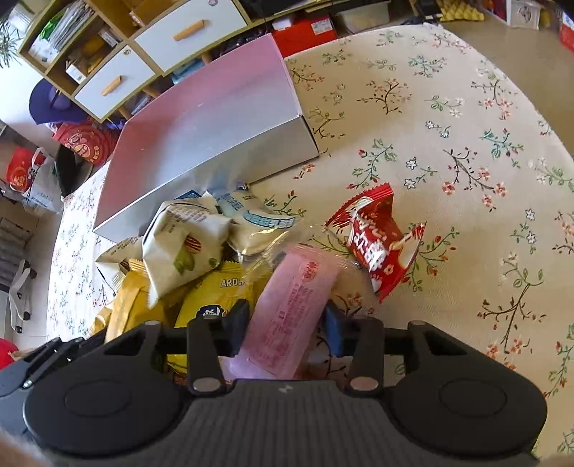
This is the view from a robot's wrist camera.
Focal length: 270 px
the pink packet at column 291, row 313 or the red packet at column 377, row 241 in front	The pink packet
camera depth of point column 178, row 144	0.303 meters
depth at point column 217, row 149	0.268 meters
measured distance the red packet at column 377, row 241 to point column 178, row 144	0.275 meters
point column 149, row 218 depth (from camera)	0.242 meters
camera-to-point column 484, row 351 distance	0.120 meters
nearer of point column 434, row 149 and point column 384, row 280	Point column 384, row 280
